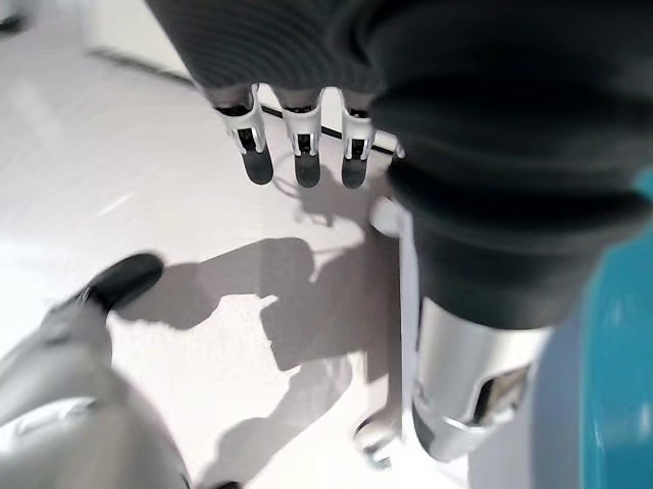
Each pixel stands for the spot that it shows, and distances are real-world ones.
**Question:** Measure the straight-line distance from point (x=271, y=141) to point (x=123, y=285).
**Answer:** The distance is about 43.5 cm.

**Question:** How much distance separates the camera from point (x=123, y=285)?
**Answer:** I'd say 57.4 cm.

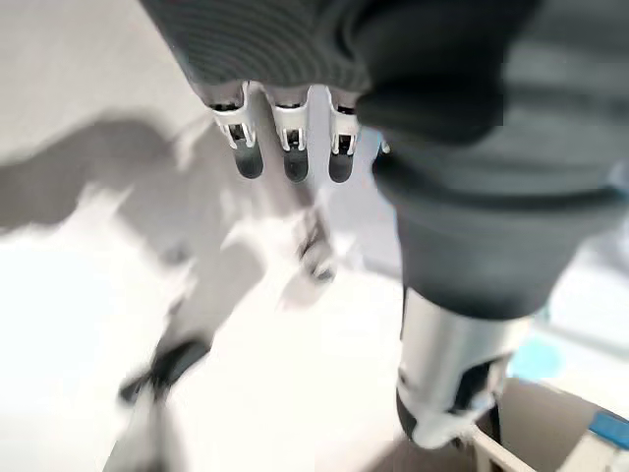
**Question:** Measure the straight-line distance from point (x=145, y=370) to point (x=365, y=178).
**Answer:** The distance is about 59.2 cm.

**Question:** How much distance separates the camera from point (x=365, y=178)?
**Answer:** I'd say 43.8 cm.

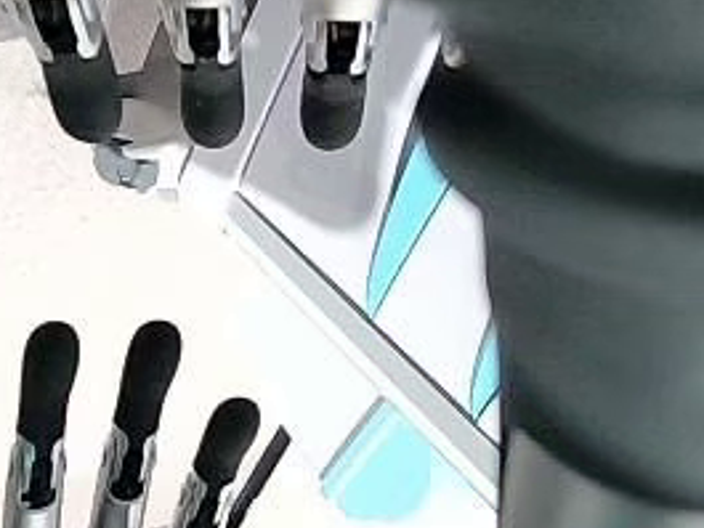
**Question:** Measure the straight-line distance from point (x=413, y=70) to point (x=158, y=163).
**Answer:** The distance is about 31.5 cm.

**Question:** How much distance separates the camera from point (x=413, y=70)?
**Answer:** I'd say 61.4 cm.

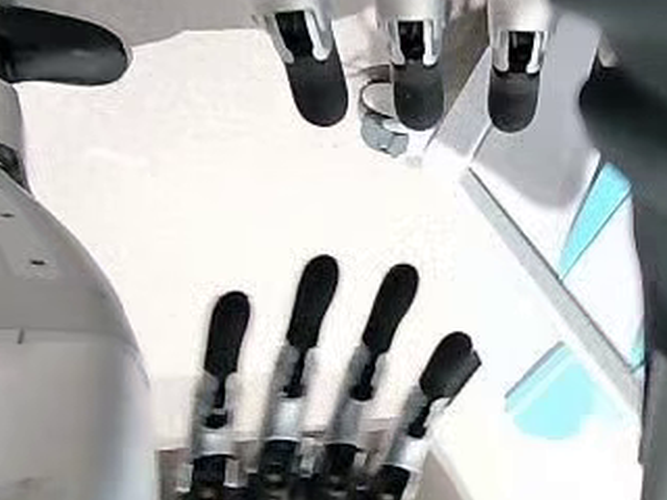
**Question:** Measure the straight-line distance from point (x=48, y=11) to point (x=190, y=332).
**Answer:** The distance is about 52.1 cm.

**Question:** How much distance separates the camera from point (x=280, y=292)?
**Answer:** I'd say 111.8 cm.

